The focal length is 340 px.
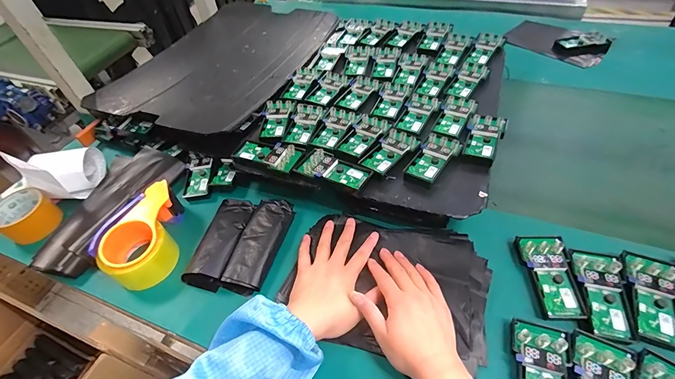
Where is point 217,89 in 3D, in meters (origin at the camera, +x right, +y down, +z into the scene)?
(-0.260, -0.217, 0.732)

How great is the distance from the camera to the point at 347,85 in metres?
0.710

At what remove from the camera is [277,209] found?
0.559m

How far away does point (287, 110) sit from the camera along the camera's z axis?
65.9 cm

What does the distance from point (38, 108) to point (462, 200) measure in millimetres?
1130

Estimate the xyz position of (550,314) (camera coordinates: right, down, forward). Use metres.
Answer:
(0.270, 0.159, 0.429)

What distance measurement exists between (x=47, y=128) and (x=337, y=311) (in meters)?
1.454

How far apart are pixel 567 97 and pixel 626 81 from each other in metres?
0.182

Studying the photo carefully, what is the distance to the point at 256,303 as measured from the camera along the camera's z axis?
406 mm

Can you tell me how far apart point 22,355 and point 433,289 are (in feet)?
2.750

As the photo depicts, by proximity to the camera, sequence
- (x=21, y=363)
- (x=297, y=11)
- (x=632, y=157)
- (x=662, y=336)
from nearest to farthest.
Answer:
(x=662, y=336), (x=632, y=157), (x=21, y=363), (x=297, y=11)

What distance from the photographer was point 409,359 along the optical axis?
0.372 meters

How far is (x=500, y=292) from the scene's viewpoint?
18.39 inches

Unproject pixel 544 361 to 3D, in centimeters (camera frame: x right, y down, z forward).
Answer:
(23.7, 19.6, 38.7)

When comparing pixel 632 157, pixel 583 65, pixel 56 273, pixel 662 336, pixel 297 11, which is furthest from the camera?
pixel 297 11

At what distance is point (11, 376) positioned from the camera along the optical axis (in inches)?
26.61

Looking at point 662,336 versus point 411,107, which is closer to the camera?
point 662,336

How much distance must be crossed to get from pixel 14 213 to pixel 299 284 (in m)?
0.567

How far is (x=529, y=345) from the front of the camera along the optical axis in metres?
0.403

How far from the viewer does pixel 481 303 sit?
446 mm

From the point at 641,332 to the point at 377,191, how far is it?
14.34 inches

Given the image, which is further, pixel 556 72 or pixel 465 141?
pixel 556 72

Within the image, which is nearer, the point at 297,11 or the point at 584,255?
the point at 584,255
